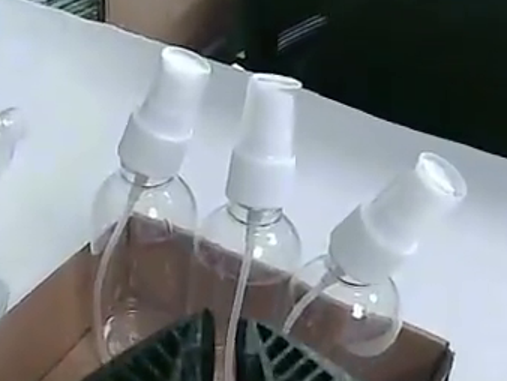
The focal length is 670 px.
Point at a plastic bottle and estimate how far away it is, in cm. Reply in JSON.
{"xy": [252, 227], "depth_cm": 24.0}
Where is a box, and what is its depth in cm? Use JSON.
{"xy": [35, 354], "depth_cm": 27.7}
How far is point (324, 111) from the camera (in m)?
0.498
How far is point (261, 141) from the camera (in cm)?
22.4
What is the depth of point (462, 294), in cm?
36.9
